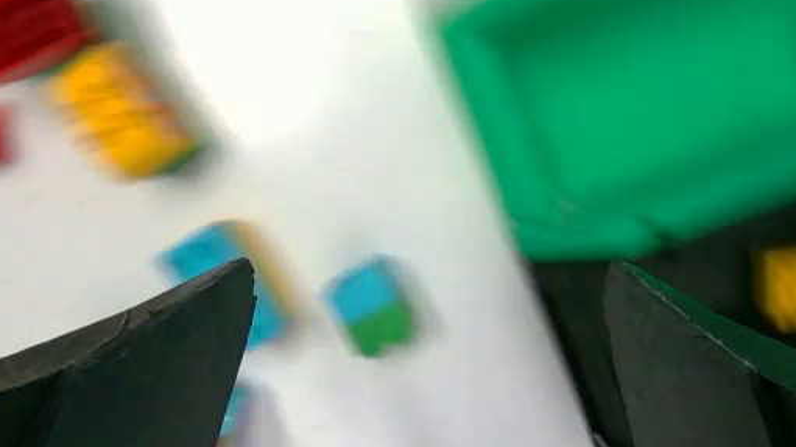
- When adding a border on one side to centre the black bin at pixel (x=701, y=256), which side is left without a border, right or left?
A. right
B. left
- B
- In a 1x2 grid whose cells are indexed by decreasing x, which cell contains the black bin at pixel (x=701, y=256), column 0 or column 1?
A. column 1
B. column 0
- B
